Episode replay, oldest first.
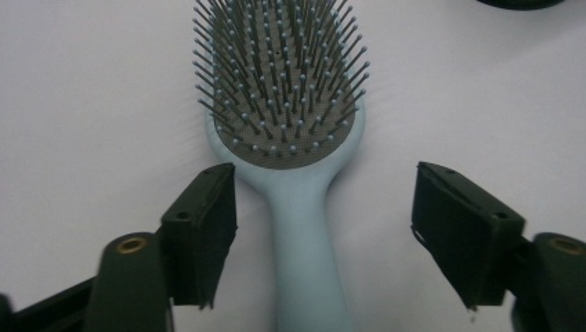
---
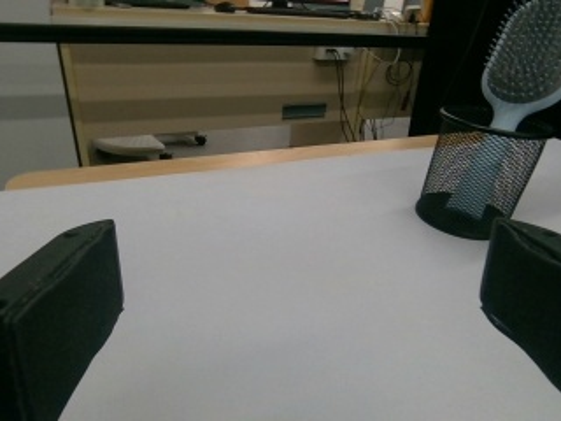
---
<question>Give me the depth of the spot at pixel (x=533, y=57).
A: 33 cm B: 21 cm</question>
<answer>A: 33 cm</answer>
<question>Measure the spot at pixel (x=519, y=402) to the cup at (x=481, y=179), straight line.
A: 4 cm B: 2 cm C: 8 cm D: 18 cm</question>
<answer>D: 18 cm</answer>
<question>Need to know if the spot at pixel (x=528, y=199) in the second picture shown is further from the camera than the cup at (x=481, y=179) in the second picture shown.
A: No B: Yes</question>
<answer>B: Yes</answer>
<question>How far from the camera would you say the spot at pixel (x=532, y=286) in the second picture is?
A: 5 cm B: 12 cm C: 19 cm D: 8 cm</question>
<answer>D: 8 cm</answer>
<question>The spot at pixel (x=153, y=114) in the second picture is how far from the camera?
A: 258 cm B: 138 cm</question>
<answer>B: 138 cm</answer>
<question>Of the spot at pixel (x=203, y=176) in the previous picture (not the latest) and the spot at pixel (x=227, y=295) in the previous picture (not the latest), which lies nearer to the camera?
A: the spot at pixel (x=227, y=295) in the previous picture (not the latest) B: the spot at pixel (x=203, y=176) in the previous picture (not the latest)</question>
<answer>B: the spot at pixel (x=203, y=176) in the previous picture (not the latest)</answer>
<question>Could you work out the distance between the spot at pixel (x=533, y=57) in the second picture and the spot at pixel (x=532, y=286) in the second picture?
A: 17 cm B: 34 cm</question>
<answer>B: 34 cm</answer>
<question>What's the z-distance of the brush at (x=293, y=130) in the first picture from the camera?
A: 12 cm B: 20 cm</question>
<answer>A: 12 cm</answer>
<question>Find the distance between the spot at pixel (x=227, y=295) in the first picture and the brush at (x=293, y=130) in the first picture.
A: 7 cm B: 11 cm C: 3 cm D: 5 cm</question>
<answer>A: 7 cm</answer>
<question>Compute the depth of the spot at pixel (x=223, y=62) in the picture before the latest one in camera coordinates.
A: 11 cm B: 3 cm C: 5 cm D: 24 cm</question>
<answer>A: 11 cm</answer>
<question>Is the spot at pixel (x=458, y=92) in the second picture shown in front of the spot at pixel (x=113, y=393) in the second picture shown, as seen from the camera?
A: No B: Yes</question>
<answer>A: No</answer>
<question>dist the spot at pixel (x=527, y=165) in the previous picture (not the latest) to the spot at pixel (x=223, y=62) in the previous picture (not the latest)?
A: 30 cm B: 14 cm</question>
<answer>B: 14 cm</answer>
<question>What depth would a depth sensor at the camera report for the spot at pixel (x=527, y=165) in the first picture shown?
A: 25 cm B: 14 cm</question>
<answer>B: 14 cm</answer>
